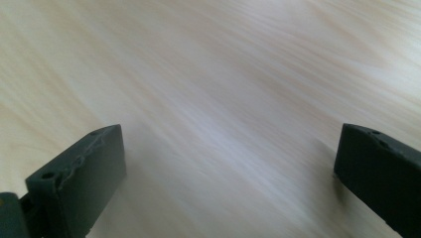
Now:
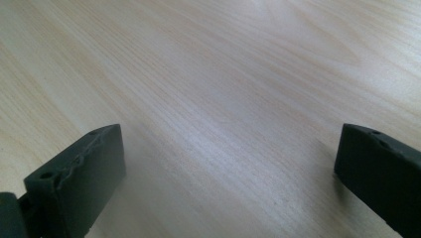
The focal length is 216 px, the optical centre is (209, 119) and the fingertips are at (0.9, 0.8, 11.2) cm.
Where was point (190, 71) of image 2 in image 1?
[212, 70]
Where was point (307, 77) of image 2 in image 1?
[329, 78]
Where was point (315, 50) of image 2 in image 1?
[337, 50]
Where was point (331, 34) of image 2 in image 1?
[354, 35]
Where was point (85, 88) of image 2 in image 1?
[110, 86]
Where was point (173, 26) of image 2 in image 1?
[195, 26]
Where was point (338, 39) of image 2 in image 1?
[361, 40]
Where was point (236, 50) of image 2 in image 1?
[259, 50]
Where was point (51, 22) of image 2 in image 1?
[75, 21]
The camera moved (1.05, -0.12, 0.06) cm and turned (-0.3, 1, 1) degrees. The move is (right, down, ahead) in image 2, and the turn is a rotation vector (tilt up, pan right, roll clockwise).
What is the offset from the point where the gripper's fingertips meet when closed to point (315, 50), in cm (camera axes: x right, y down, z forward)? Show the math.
In image 1: (337, 50)
Lens distortion: small
With the camera's turn undone = (337, 50) rotated by (0.3, -1, -1) degrees = (331, 47)
Parallax in x = 331 - 315 = 16 px
Pixels from centre = 331 - 209 = 122 px
Depth = (focal length * move right - pixels from centre * move ahead) / parallax = (216 * 1.05 - 122 * 0.06) / 16 = (226.8 - 7.32) / 16 = 219.48 / 16 = 13.7 cm
Right of the camera = (x - centre x) * depth / focal length = (315 - 209) * 13.7 / 216 = 6.7 cm
Down from the camera = (y - centre y) * depth / focal length = (50 - 119) * 13.7 / 216 = -4.4 cm
Offset = (right, down, depth) - fingertips = (6.7, -4.4, 13.7) - (0.9, 0.8, 11.2) = (5.8, -5.2, 2.5) cm
If I closed now, would that point be between the fingertips? no
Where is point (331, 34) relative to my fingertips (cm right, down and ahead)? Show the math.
In image 1: (354, 35)
Lens distortion: small
With the camera's turn undone = (354, 35) rotated by (0.3, -1, -1) degrees = (347, 32)
Parallax in x = 347 - 331 = 16 px
Pixels from centre = 347 - 209 = 138 px
Depth = (focal length * move right - pixels from centre * move ahead) / parallax = (216 * 1.05 - 138 * 0.06) / 16 = (226.8 - 8.28) / 16 = 218.52 / 16 = 13.7 cm
Right of the camera = (x - centre x) * depth / focal length = (331 - 209) * 13.7 / 216 = 7.7 cm
Down from the camera = (y - centre y) * depth / focal length = (34 - 119) * 13.7 / 216 = -5.4 cm
Offset = (right, down, depth) - fingertips = (7.7, -5.4, 13.7) - (0.9, 0.8, 11.2) = (6.8, -6.2, 2.5) cm
If I closed now, would that point be between the fingertips? no
